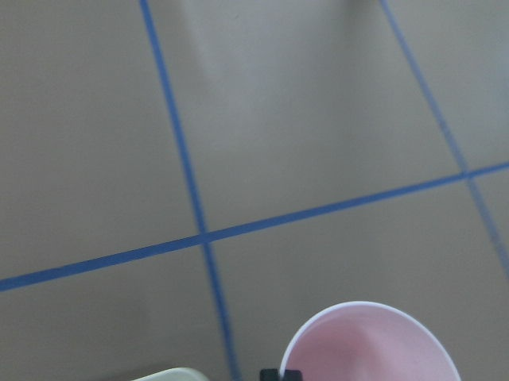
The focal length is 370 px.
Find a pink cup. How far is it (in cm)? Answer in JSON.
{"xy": [371, 353], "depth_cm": 20.9}
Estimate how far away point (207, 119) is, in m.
0.413
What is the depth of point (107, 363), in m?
0.301
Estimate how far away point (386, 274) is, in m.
0.408
